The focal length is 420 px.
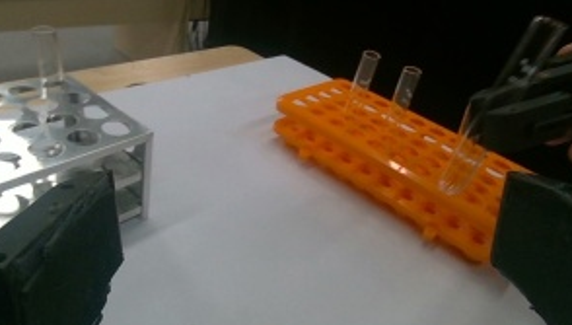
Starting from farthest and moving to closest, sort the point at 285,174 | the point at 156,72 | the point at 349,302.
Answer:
the point at 156,72 > the point at 285,174 > the point at 349,302

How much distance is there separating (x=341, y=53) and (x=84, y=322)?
1348 millimetres

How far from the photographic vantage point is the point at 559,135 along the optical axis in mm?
220

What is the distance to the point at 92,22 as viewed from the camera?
160.0cm

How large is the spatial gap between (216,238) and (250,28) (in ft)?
4.369

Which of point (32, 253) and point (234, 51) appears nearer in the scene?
point (32, 253)

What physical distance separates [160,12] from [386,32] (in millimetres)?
1030

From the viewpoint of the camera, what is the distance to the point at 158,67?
59.3 centimetres

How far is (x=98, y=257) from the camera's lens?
81 mm

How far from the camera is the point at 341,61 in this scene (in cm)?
136.1

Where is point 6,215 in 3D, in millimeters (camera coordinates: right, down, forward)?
(-155, 29, 223)

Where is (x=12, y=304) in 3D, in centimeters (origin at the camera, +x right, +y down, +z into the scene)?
(-4.0, 2.1, 5.8)

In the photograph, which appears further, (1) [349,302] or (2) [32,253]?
(1) [349,302]

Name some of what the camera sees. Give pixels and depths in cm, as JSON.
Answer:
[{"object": "orange rack", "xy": [393, 158], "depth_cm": 37.8}]

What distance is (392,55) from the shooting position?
4.050 ft

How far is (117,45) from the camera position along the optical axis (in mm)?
2228

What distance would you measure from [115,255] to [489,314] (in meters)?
0.303

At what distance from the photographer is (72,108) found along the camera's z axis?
274 millimetres
